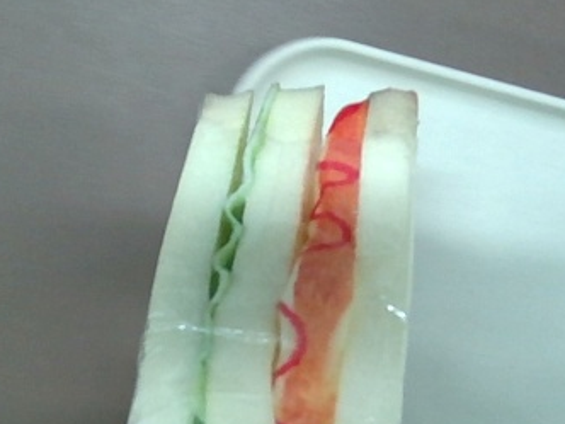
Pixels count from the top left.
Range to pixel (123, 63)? 24.4 centimeters
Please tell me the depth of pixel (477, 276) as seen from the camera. 24.9 centimeters
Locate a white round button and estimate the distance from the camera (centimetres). white round button not found
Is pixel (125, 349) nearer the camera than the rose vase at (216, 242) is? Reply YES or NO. rose vase not visible
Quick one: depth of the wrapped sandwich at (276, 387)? 10.7 centimeters
